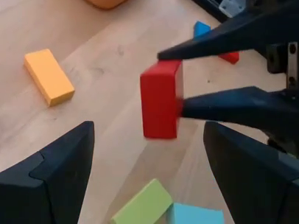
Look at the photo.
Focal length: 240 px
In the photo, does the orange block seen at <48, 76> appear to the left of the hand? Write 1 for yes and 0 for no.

1

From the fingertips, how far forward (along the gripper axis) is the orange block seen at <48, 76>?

15 cm

